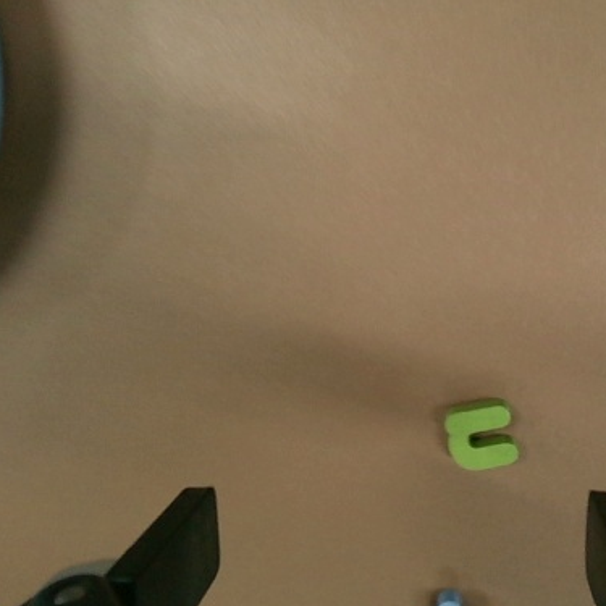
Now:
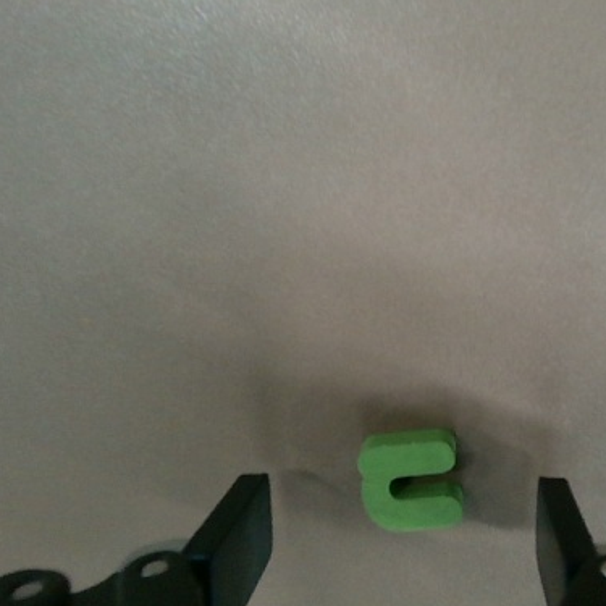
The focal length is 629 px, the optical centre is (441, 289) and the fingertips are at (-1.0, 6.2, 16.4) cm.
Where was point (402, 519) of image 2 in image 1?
[475, 460]
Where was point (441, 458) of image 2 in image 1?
[502, 417]
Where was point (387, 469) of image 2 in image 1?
[464, 427]
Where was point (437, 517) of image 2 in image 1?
[499, 458]
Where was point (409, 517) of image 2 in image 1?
[480, 459]
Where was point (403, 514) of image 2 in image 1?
[475, 457]
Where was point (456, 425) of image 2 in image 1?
[508, 395]
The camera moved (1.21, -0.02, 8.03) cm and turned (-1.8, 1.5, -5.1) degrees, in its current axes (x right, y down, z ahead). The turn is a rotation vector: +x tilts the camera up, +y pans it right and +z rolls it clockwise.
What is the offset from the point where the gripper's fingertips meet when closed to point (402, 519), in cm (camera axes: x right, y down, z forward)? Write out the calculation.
Same point in image 1: (475, 460)
Lens distortion: small
Corrected for the turn = (475, 460) rotated by (1.8, -1.5, 5.1) degrees = (444, 440)
Shift in y = 440 - 519 = -79 px
Pixels from centre = 440 - 289 = 151 px
Depth = (focal length * move down - pixels from centre * move ahead) / shift = (629 * (-0.02) - 151 * 8.03) / (-79) = (-12.58 - 1212.53) / (-79) = -1225.11 / (-79) = 15.5 cm
Right of the camera = (x - centre x) * depth / focal length = (402 - 441) * 15.5 / 629 = -1.0 cm
Down from the camera = (y - centre y) * depth / focal length = (519 - 289) * 15.5 / 629 = 5.7 cm
Offset = (right, down, depth) - fingertips = (-1.0, 5.7, 15.5) - (-1.0, 6.2, 16.4) = (0.0, -0.5, -0.9) cm
Between the fingers? yes
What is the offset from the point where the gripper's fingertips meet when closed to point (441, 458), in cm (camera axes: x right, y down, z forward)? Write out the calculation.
Same point in image 1: (502, 417)
Lens distortion: small
Corrected for the turn = (502, 417) rotated by (1.8, -1.5, 5.1) degrees = (474, 400)
Shift in y = 400 - 458 = -58 px
Pixels from centre = 400 - 289 = 111 px
Depth = (focal length * move down - pixels from centre * move ahead) / shift = (629 * (-0.02) - 111 * 8.03) / (-58) = (-12.58 - 891.33) / (-58) = -903.91 / (-58) = 15.6 cm
Right of the camera = (x - centre x) * depth / focal length = (441 - 441) * 15.6 / 629 = 0.0 cm
Down from the camera = (y - centre y) * depth / focal length = (458 - 289) * 15.6 / 629 = 4.2 cm
Offset = (right, down, depth) - fingertips = (0.0, 4.2, 15.6) - (-1.0, 6.2, 16.4) = (1.0, -2.0, -0.8) cm
Between the fingers? no
